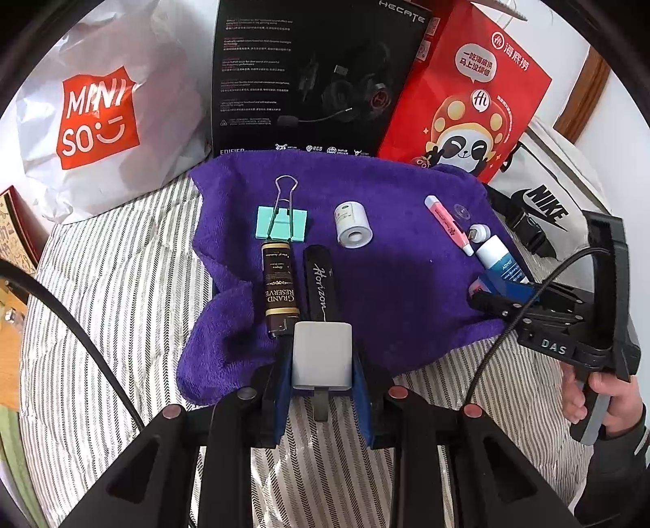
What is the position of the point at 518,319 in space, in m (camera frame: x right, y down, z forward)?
(0.156, 0.030, 0.150)

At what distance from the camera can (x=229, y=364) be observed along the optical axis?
0.120 m

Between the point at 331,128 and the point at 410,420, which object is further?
the point at 331,128

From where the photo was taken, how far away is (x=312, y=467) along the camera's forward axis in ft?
0.425

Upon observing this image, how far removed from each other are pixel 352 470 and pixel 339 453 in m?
0.016

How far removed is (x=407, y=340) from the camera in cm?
18.6

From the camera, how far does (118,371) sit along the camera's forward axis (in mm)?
130

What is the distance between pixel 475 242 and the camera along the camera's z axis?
0.849ft

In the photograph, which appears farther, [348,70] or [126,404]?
[348,70]

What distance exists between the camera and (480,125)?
239 millimetres

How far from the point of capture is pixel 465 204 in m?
0.294

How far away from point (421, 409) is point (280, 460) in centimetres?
11.2

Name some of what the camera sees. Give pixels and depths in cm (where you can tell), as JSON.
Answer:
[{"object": "purple towel", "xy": [366, 260], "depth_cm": 21.7}, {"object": "white charger", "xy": [322, 353], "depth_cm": 10.3}, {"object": "white plastic bag", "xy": [102, 101]}]

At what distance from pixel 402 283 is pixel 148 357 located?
215 mm

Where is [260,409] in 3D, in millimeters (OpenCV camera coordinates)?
(-21, 43, 75)

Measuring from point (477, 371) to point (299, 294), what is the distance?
0.173 m

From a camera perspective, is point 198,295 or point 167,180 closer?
point 198,295

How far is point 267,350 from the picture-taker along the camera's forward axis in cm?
15.5
